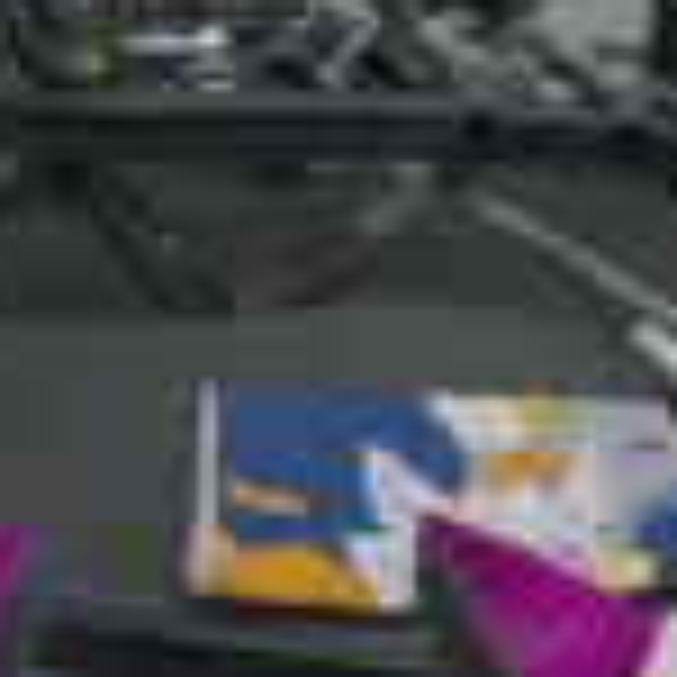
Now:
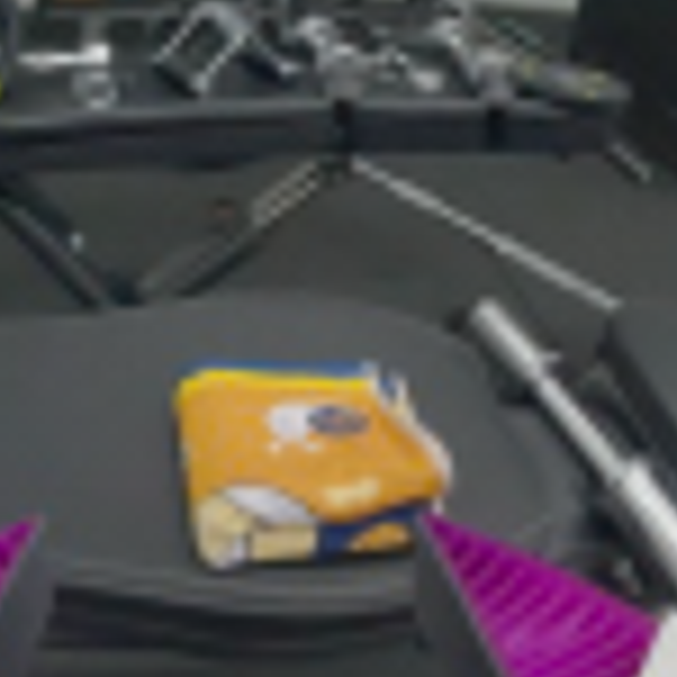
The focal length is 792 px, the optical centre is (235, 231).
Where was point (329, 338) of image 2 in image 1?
[510, 353]
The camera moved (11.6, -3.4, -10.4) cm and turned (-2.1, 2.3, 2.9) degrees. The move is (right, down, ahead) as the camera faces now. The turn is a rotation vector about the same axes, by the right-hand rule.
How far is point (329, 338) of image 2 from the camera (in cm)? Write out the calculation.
Same point in image 1: (510, 353)
Lens distortion: too large to triangulate
Estimated depth ≈ 73.2 cm
